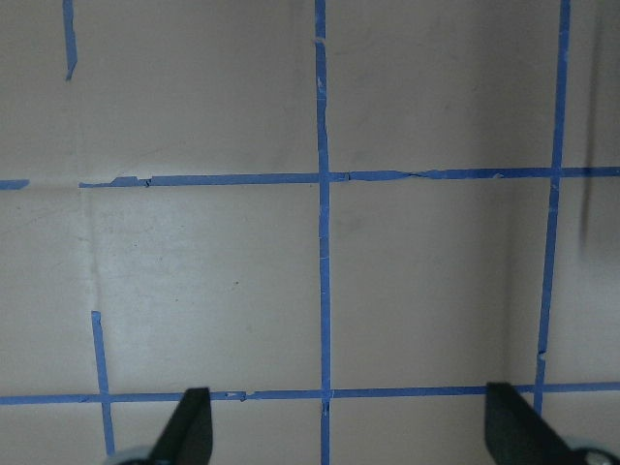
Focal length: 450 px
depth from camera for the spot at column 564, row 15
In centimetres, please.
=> 43.8 cm from the camera.
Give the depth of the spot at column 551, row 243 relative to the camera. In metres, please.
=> The spot at column 551, row 243 sits about 0.476 m away.
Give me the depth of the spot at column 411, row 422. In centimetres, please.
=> The camera is 51.0 cm from the spot at column 411, row 422.
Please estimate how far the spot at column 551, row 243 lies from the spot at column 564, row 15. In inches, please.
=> My estimate is 8.9 in.
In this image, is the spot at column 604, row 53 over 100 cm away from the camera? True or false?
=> false
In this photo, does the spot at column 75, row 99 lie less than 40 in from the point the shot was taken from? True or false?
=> true
